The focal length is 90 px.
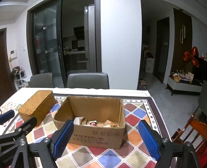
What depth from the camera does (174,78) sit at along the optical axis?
1.76 m

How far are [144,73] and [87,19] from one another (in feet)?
9.02

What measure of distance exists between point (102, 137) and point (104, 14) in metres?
1.44

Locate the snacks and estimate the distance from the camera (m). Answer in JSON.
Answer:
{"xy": [94, 123], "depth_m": 0.402}

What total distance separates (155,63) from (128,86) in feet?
7.31

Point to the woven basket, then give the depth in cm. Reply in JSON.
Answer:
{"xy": [38, 105], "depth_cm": 42.3}

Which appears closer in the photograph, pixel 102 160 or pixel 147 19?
pixel 102 160

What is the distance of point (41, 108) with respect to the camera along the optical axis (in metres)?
0.44

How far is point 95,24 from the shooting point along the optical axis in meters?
1.18

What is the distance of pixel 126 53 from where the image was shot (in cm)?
132.1

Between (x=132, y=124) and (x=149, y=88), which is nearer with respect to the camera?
(x=132, y=124)

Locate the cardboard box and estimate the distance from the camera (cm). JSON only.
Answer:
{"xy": [95, 135], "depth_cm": 26.0}

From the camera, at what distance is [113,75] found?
1.49m

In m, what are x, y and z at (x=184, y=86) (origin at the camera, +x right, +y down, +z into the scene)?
(2.025, -0.003, 1.686)

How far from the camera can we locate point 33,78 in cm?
90.3

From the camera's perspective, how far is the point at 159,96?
1883 millimetres

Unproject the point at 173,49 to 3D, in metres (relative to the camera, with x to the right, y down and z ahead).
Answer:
(1.739, -0.941, 1.788)

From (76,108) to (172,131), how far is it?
1460 mm

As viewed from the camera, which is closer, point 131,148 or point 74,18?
point 131,148

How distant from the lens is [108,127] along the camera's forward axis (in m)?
0.24
